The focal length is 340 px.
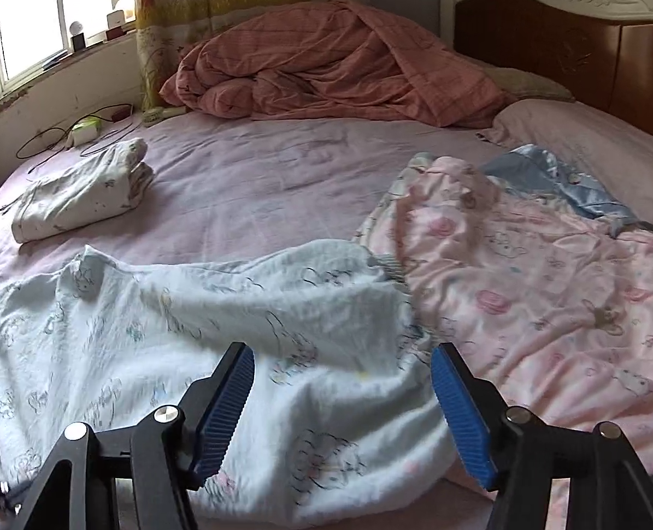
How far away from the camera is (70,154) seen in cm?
84.6

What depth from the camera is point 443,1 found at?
1050 millimetres

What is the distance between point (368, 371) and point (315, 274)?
0.294ft

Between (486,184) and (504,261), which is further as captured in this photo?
(486,184)

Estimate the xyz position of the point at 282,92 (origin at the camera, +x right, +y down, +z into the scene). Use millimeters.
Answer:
(-118, -442, 779)

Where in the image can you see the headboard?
(616, 51)

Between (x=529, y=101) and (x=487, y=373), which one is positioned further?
(x=529, y=101)

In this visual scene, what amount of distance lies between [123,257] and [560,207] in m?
0.614

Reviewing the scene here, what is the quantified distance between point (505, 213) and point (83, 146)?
1232mm

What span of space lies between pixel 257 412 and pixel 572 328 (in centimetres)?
24.7

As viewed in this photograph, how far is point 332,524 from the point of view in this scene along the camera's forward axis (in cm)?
15.8

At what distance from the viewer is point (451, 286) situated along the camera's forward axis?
27.5 centimetres

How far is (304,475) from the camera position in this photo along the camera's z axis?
16.6 cm

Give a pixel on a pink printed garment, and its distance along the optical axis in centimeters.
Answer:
(562, 275), 28.1 centimeters

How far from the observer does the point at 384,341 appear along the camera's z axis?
0.194 meters

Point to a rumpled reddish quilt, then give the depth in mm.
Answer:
[332, 62], 780 mm

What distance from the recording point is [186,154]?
0.638 metres

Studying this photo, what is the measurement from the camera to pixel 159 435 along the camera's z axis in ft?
0.210

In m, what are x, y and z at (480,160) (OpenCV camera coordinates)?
(0.267, -0.184, 0.524)

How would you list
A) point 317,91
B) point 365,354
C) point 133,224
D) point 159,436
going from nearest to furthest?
1. point 159,436
2. point 365,354
3. point 133,224
4. point 317,91
